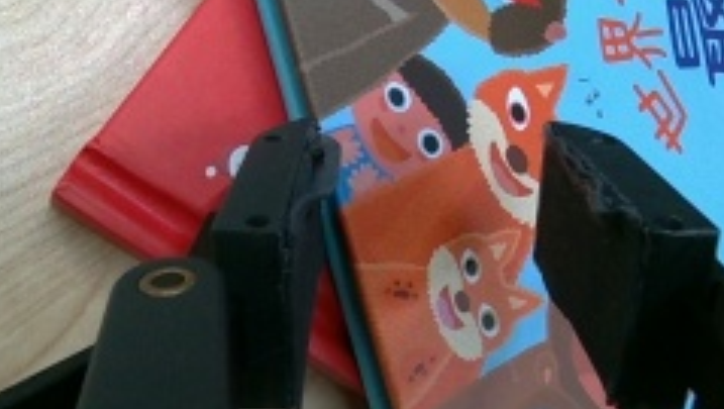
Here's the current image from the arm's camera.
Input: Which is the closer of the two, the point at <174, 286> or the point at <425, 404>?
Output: The point at <174, 286>.
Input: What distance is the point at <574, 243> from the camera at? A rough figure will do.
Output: 88 mm.
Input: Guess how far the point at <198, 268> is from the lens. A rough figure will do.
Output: 73 mm.
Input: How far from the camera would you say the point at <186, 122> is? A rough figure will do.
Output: 104 mm.
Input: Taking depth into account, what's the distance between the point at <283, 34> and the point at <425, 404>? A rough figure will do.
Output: 57 mm.
